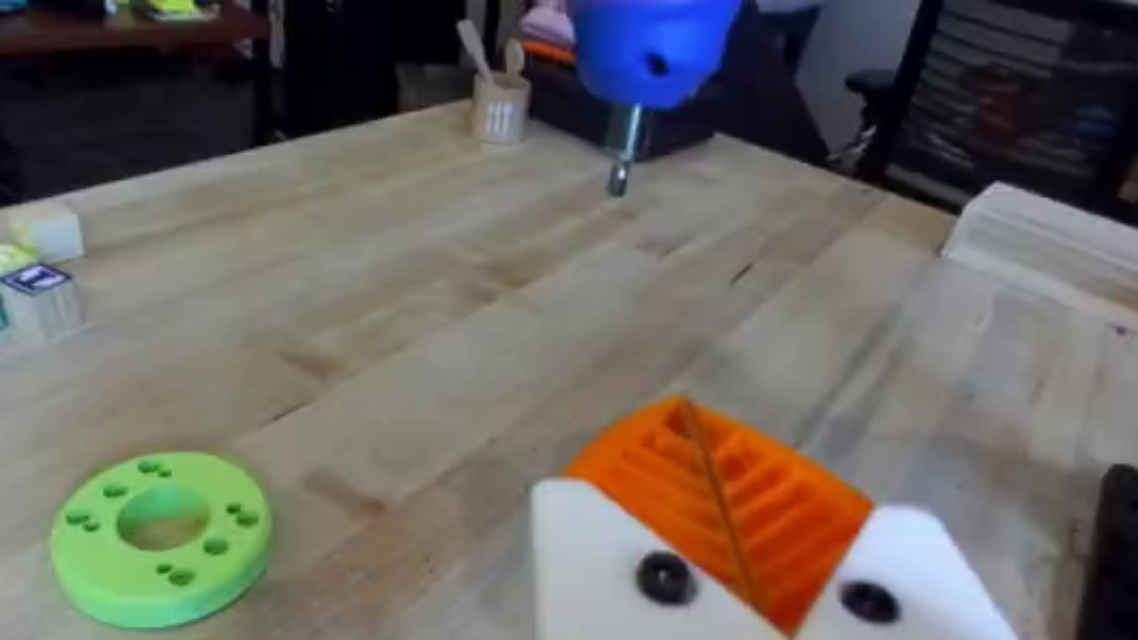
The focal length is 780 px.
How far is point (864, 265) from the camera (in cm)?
72.1
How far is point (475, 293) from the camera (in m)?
0.579
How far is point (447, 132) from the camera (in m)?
0.843
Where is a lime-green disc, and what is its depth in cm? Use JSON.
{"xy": [162, 527], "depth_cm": 36.2}
